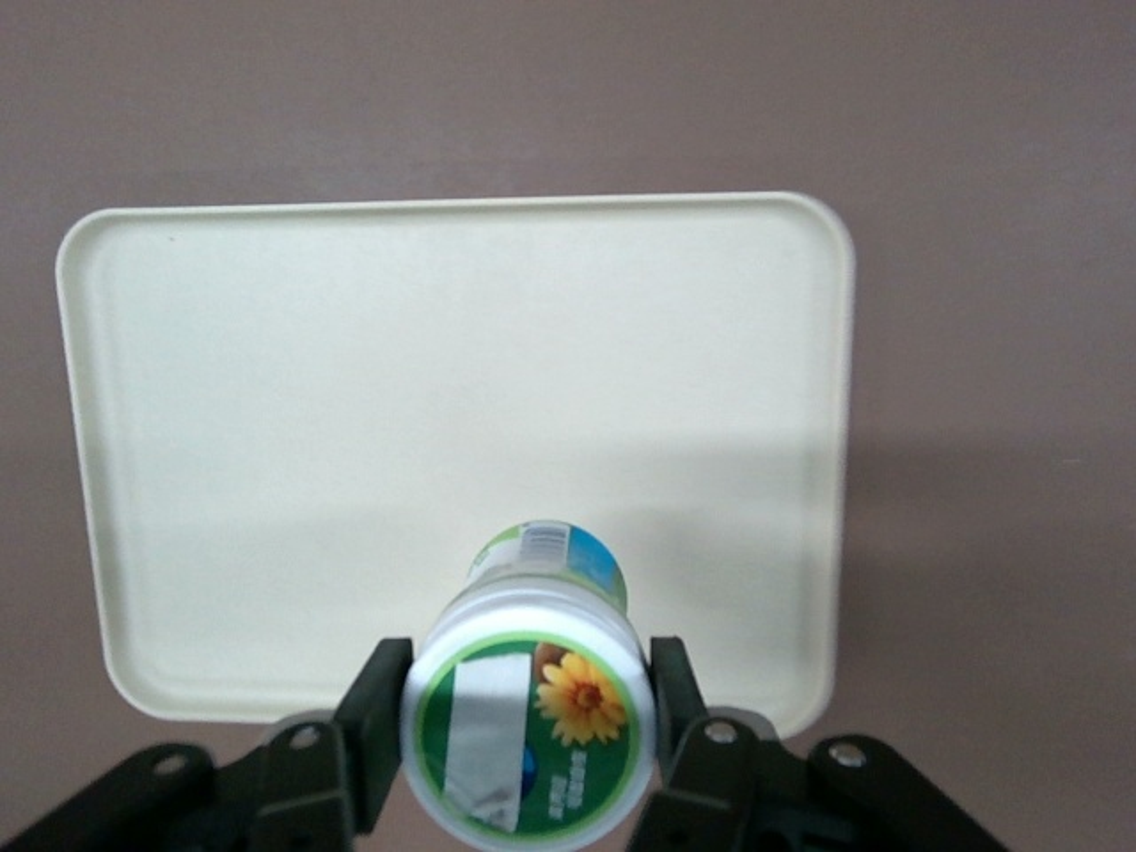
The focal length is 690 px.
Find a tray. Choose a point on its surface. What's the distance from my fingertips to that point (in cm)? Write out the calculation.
Where the fingertips would meet: pixel (533, 662), depth ≈ 15.5 cm
Tray: pixel (325, 394), depth ≈ 34.6 cm
Ahead = object depth - fingertip depth = 34.6 - 15.5 = 19.1 cm
Right of the fingertips ≈ -11.7 cm
Down from the fingertips ≈ -7.0 cm
Total distance = √(ahead² + right² + down²) = √(19.1² + (-11.7)² + (-7.0)²) = 23.5 cm
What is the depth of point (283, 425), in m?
0.350
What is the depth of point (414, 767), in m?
0.139
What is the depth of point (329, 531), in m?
0.356
